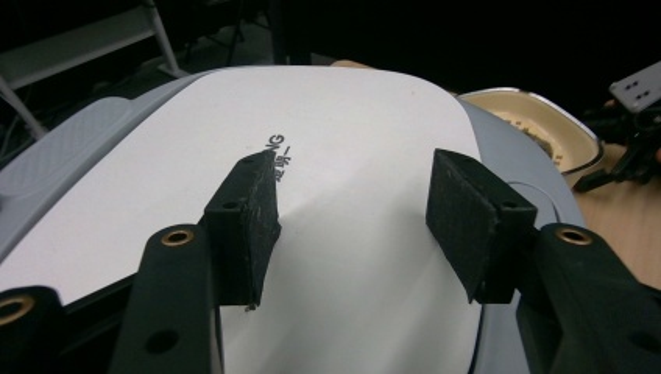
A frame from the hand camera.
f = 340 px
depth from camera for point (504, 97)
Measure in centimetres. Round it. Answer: 39
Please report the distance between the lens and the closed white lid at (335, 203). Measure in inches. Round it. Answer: 5
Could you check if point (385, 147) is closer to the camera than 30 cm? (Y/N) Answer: Y
